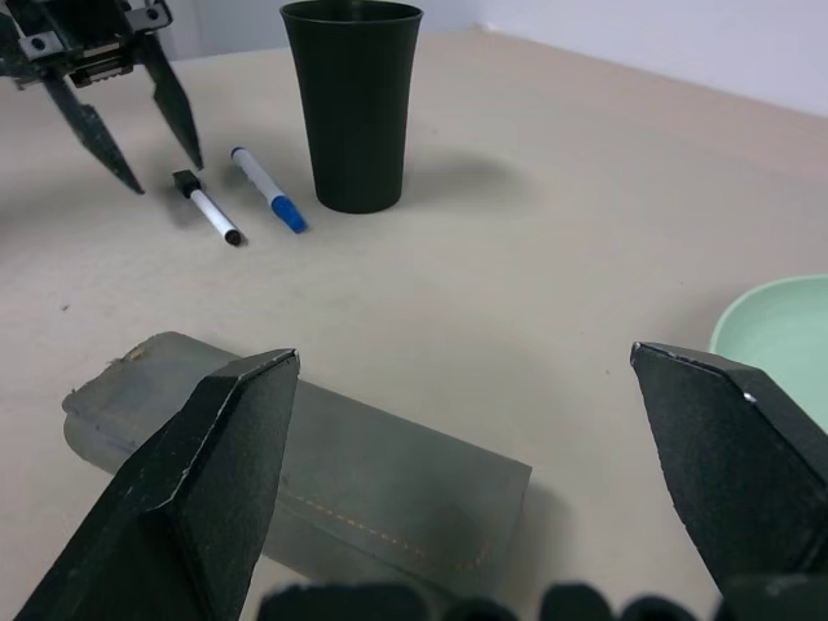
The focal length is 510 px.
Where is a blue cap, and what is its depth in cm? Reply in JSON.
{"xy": [282, 206], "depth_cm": 30.9}
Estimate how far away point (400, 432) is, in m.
0.172
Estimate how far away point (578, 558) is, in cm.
16.1
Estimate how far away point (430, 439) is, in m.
0.170
